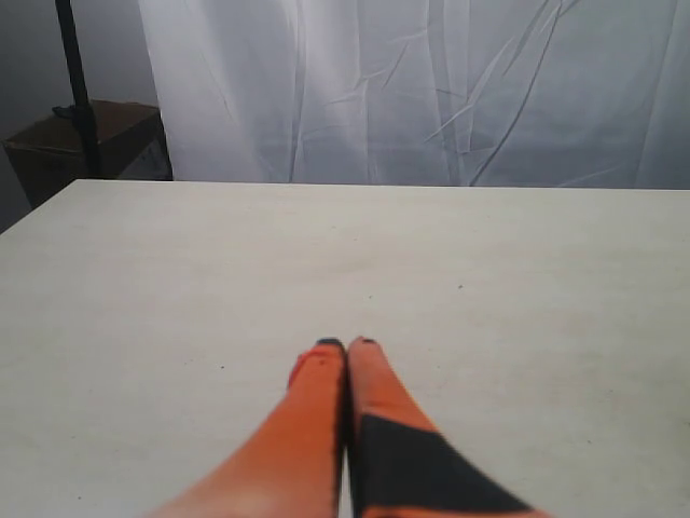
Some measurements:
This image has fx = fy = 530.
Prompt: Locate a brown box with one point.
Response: x=115, y=120

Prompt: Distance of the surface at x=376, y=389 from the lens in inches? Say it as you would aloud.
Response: four inches

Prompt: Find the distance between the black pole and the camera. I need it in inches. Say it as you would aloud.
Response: thirty-one inches

